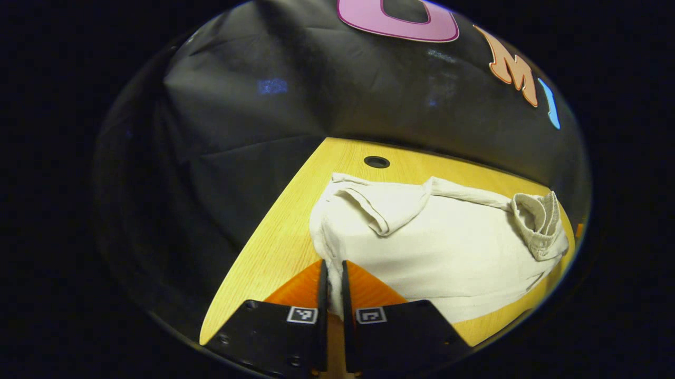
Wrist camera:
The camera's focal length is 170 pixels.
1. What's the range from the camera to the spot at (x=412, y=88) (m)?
About 0.282 metres
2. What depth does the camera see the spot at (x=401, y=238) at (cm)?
About 17.0 centimetres
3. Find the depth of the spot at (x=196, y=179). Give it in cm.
About 36.3 centimetres
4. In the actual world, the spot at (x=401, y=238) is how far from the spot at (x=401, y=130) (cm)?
About 32.3 centimetres
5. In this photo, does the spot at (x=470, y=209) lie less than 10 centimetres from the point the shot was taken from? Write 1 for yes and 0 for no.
0
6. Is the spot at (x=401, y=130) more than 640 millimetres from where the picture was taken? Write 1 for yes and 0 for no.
0
